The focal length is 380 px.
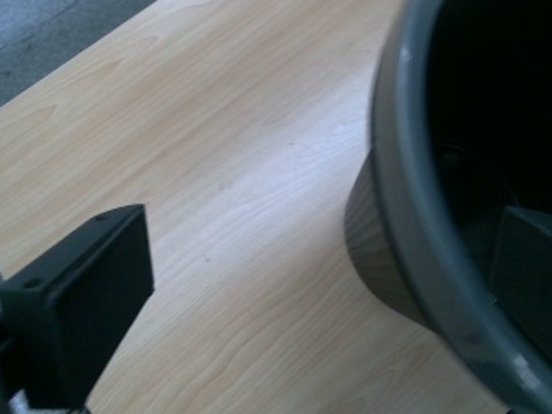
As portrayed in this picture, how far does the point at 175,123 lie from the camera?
42.9cm

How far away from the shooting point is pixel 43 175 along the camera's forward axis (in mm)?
424

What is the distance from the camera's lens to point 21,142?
432 mm

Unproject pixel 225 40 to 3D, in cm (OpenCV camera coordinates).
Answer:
(-6.0, -19.8, 44.6)

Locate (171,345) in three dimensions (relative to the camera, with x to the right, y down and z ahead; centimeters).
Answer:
(-10.7, 14.3, 38.7)

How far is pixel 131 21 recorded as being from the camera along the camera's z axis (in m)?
0.454

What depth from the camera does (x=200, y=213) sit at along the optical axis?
1.345 ft

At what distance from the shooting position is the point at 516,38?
0.218 m

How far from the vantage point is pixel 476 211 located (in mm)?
355

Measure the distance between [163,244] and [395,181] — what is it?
326 millimetres

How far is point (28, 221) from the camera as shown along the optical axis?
415 millimetres

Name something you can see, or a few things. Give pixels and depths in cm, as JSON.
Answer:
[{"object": "table", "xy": [207, 173], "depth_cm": 41.7}]

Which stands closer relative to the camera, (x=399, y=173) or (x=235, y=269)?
(x=399, y=173)

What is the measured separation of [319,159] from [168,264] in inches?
7.87

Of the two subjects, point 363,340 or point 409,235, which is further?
point 363,340

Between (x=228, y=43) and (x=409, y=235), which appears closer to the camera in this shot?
(x=409, y=235)

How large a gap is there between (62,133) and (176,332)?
258 mm

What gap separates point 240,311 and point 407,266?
0.289 metres
